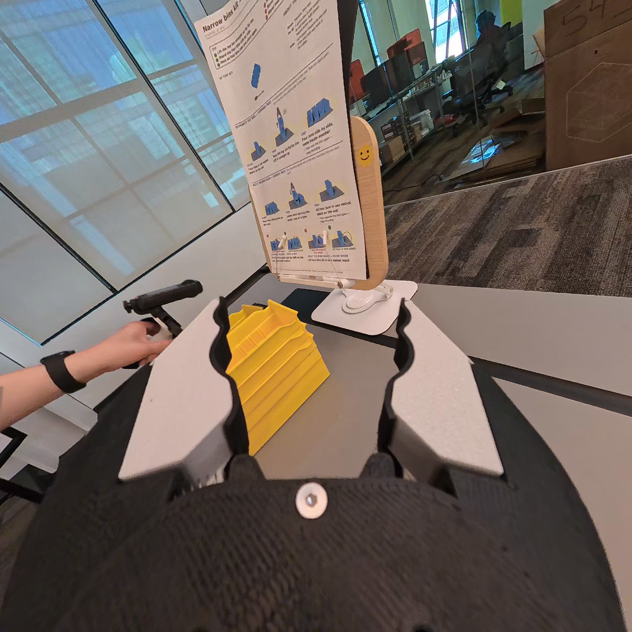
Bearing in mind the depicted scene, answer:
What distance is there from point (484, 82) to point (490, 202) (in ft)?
10.602

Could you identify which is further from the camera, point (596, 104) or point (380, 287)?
point (596, 104)

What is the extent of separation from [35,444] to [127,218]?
209.0 centimetres

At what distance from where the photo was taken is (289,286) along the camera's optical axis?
86.9 cm

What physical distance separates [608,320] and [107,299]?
3.234 metres

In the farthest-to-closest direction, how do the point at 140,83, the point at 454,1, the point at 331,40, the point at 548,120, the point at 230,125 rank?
the point at 454,1 → the point at 140,83 → the point at 548,120 → the point at 230,125 → the point at 331,40

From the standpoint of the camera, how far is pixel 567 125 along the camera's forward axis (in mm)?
1802

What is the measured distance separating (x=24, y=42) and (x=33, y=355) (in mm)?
2445

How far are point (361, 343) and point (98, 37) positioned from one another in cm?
360.3

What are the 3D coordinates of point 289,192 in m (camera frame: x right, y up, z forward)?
(-0.048, 0.220, 0.471)

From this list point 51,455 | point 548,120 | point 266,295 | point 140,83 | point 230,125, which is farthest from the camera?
point 140,83

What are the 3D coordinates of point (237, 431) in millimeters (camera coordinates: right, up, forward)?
(-22, -32, 74)

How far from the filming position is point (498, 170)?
2.268 meters

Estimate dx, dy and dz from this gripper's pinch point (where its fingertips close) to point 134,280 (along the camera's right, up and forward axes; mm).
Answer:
(-1827, 339, 2512)

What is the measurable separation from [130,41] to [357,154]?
3.545 m

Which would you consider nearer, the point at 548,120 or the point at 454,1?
the point at 548,120

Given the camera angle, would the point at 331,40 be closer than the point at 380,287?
Yes

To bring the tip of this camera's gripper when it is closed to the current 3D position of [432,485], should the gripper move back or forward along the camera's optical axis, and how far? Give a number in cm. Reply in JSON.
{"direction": "back", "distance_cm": 8.9}

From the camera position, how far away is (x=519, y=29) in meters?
4.685

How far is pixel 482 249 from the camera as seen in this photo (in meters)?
1.718

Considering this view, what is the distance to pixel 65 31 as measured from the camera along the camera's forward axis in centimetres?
216.0

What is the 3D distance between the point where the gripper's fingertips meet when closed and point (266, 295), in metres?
0.773

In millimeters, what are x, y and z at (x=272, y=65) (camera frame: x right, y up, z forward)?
(-65, 373, 395)

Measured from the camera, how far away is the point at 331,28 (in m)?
0.310

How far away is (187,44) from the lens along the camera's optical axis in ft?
8.828

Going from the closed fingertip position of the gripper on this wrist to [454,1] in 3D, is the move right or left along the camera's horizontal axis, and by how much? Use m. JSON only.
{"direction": "right", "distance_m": 2.221}

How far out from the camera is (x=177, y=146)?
9.067 ft
